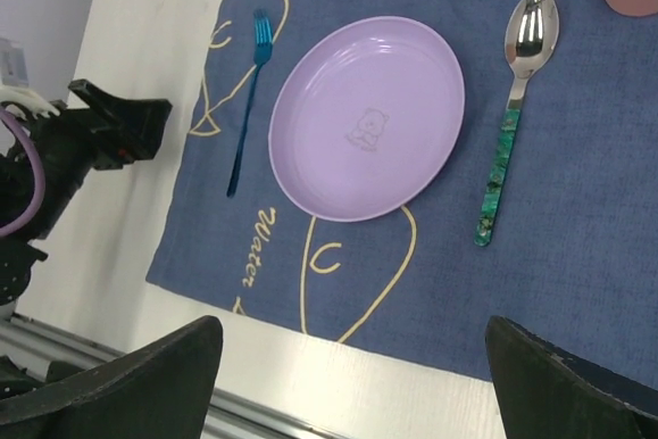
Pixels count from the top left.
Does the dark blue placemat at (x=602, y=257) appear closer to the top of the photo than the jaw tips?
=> Yes.
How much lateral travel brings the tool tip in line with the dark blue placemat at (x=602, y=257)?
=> Maybe 18.1 cm to the right.
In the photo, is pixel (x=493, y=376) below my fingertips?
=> Yes.
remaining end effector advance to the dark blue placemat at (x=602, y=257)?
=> About 13.2 cm, forward only.
